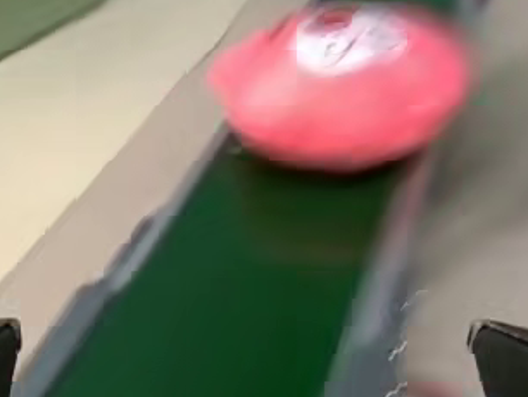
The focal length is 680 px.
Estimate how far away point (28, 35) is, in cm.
56.5
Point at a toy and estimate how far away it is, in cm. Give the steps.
Position in the image: (342, 78)
Endpoints: (213, 88), (466, 88)
Size in pixels = 466 − 213 = 253 px
Real size ≈ 10.1 cm
Depth = focal length × real size ÷ size in pixels = 680 × 10.1 ÷ 253 = 27.1 cm
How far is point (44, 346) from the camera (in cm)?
22.7
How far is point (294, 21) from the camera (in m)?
0.278
